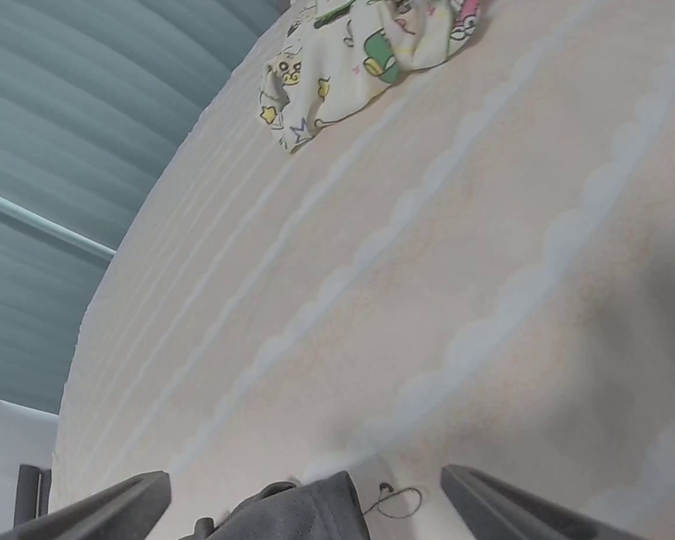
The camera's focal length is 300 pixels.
- Less than 90 centimeters between the lens and the spot at pixel (67, 279)? Reply YES or NO.
= NO
- Less than 30 centimeters between the lens and the spot at pixel (122, 308)? Reply YES or NO.
= NO
- Less than 24 centimeters between the lens and the spot at pixel (251, 467)? Reply YES or NO.
= YES
- Less than 18 centimeters between the lens and the spot at pixel (562, 327)? Reply YES or NO.
= YES
